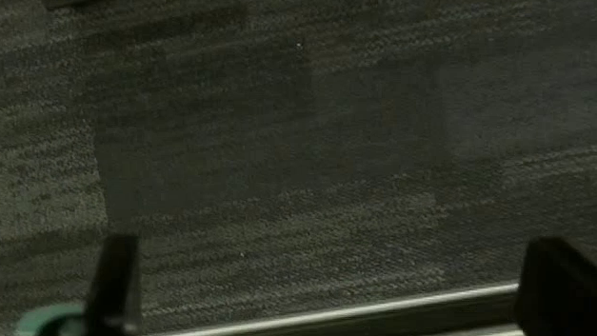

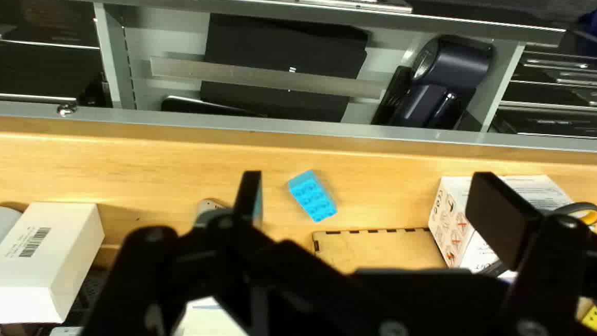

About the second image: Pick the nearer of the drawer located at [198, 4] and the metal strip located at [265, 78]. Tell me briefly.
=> Looks like the drawer.
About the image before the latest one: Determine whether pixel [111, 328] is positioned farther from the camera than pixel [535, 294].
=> no
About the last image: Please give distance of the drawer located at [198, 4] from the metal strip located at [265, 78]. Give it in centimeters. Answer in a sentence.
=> They're about 13.6 cm apart.
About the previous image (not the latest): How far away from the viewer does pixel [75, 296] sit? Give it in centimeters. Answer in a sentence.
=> It's roughly 102.7 cm from the lens.
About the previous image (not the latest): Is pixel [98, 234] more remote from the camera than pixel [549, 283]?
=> yes
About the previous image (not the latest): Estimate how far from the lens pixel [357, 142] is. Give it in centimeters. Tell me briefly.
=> 103.1 cm or so.
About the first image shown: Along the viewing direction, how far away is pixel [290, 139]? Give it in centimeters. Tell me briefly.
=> Roughly 103.0 cm from the viewpoint.
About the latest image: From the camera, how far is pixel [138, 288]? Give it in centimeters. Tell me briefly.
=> Estimated at 8.6 cm.
